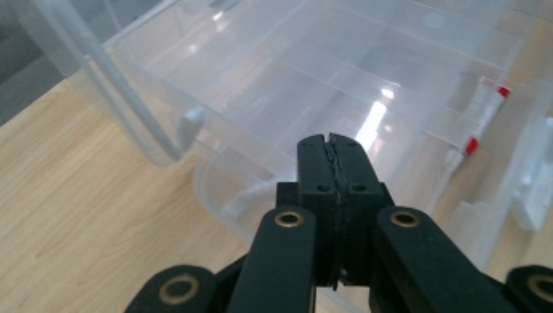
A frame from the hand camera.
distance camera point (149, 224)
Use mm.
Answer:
335 mm
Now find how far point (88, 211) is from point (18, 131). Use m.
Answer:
0.161 m
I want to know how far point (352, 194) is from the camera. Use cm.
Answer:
8.1 cm
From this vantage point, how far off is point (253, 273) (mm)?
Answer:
59 mm
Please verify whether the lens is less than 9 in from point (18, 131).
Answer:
no
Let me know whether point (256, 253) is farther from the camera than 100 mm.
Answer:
no
